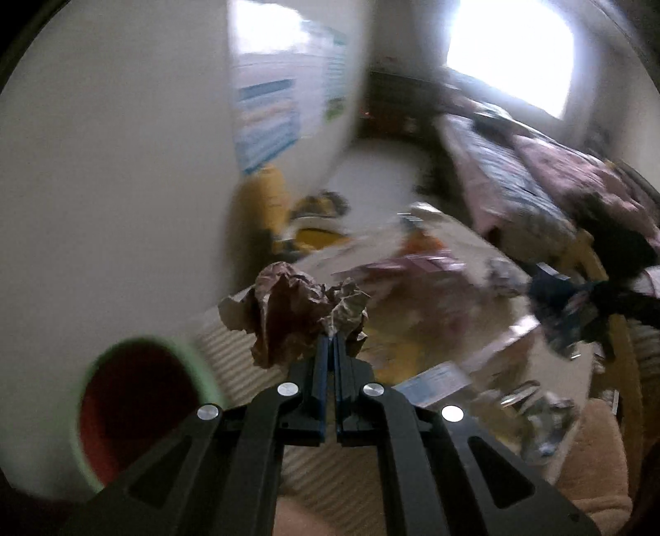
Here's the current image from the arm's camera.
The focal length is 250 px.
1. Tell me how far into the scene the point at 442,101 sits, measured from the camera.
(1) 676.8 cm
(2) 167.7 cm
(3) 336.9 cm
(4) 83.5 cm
2
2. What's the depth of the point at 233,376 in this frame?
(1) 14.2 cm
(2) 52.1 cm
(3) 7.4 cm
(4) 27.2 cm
4
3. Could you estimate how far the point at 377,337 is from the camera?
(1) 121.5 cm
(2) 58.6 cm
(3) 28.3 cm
3
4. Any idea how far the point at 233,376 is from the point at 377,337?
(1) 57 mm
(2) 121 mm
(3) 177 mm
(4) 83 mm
3
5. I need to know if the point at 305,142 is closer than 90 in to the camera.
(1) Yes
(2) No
1
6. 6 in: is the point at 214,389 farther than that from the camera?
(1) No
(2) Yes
2
